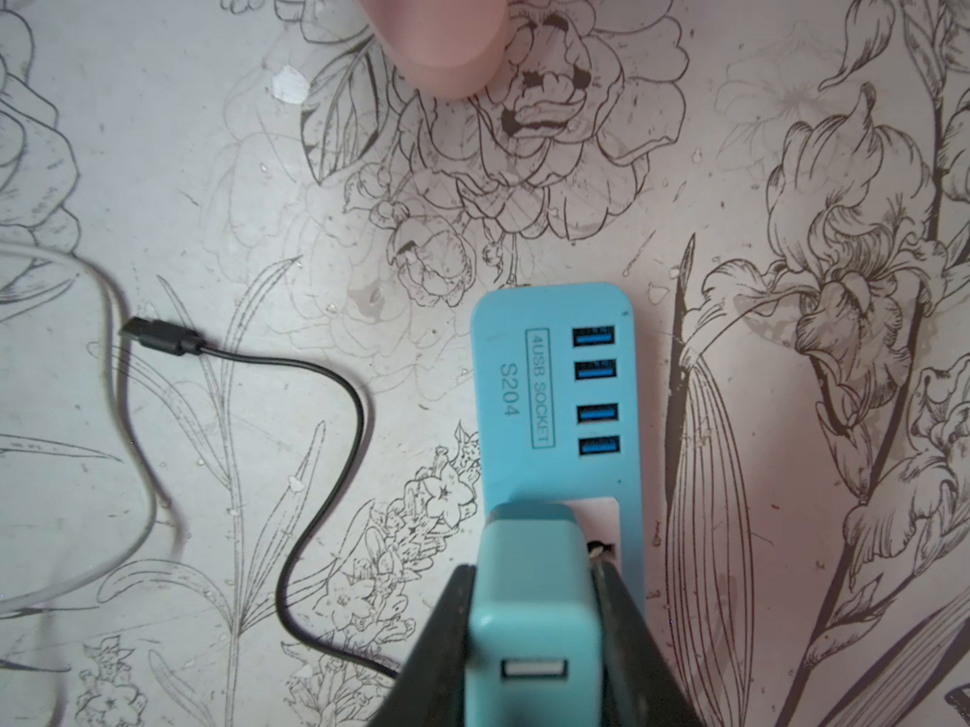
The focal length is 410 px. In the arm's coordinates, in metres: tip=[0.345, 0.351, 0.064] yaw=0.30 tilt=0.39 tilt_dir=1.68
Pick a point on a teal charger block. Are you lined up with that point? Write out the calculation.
Teal charger block: at (533, 632)
Spot straight below the gripper: (535, 589)
Gap right in the picture ≈ -0.002 m
Gap up in the picture ≈ 0.007 m (measured parallel to the ground, though from here the point appears below the landing spot)
Picture right, in the arm's axes = (cos(yaw), sin(yaw)) = (cos(0.30), sin(0.30)) = (0.955, 0.296)
Picture up, in the arm's axes = (-sin(yaw), cos(yaw)) = (-0.296, 0.955)
Move = gap right × picture right + gap up × picture up = -0.002 × (0.955, 0.296) + 0.007 × (-0.296, 0.955) = (-0.004, 0.006) m
New position = tip + move = (0.345, 0.351) + (-0.004, 0.006) = (0.341, 0.357) m
Length of the move = √((-0.004)² + 0.006²) = 0.007 m
Lined up (within 0.02 m)? 0.007 < 0.02, so yes
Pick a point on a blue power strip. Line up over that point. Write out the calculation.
Blue power strip: at (553, 339)
Spot straight below the gripper: (535, 589)
Gap right in the picture ≈ 0.007 m
Gap up in the picture ≈ 0.053 m
Picture right, in the arm's axes = (cos(yaw), sin(yaw)) = (cos(0.30), sin(0.30)) = (0.955, 0.296)
Picture up, in the arm's axes = (-sin(yaw), cos(yaw)) = (-0.296, 0.955)
Move = gap right × picture right + gap up × picture up = 0.007 × (0.955, 0.296) + 0.053 × (-0.296, 0.955) = (-0.009, 0.053) m
New position = tip + move = (0.345, 0.351) + (-0.009, 0.053) = (0.336, 0.404) m
Length of the move = √((-0.009)² + 0.053²) = 0.054 m
Lined up to begin with (within 0.02 m)? 0.054 ≥ 0.02, so no
